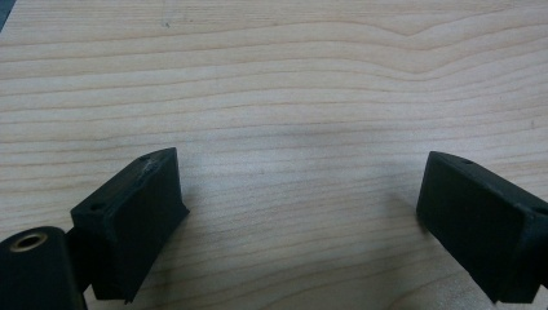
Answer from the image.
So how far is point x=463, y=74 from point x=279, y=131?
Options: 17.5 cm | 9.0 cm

9.0 cm

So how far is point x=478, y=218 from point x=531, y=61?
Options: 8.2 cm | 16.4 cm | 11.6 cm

11.6 cm

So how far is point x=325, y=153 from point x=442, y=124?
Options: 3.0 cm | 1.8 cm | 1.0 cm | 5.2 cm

5.2 cm

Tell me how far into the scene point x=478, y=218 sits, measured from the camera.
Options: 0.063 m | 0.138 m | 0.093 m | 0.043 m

0.063 m

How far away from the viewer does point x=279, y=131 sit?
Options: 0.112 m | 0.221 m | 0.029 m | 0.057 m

0.112 m

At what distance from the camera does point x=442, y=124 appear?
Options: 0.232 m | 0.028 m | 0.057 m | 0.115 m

0.115 m

